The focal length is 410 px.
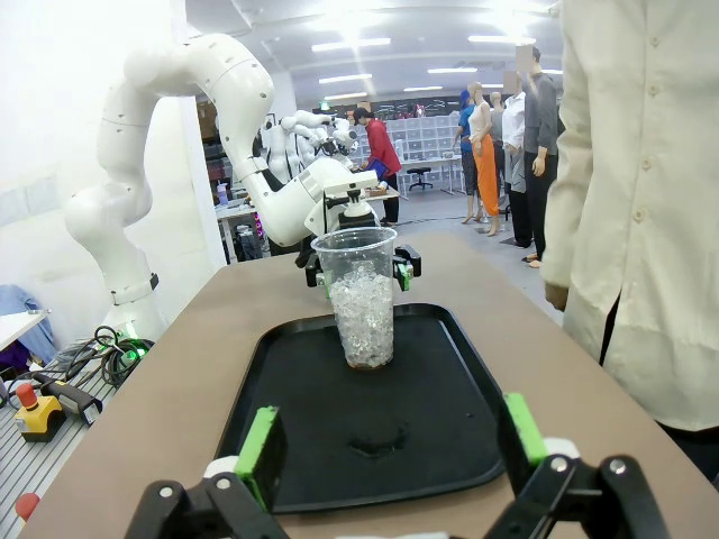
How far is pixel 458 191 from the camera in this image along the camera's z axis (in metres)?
5.823

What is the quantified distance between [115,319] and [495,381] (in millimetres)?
790

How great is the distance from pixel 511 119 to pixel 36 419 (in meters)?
3.891

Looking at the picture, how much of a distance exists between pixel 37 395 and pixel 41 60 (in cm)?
192.0

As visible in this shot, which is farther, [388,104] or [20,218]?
[388,104]

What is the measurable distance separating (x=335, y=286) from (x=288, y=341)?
156 millimetres

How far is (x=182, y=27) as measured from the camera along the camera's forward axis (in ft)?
5.681

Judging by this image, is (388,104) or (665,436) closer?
(665,436)

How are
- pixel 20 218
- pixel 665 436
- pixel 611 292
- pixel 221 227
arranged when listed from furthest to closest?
pixel 221 227, pixel 20 218, pixel 611 292, pixel 665 436

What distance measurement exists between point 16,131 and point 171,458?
2.327 meters

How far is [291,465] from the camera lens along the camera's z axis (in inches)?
12.29

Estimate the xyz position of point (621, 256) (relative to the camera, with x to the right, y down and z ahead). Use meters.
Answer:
(0.289, -0.028, 0.373)

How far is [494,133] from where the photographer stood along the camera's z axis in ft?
12.971

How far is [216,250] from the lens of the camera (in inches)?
78.91

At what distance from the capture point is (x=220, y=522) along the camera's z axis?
0.091 m

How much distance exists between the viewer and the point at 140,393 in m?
0.459

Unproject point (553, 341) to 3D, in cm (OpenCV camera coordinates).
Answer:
(22.2, 6.6, 41.3)

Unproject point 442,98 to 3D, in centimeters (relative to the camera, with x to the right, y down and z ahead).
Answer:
(127.8, -262.2, 535.1)

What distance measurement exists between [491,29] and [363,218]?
5129 mm

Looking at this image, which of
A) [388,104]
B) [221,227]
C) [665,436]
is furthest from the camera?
[388,104]

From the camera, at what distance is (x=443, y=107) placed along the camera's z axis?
17.717ft

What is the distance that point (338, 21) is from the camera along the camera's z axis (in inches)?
153.30
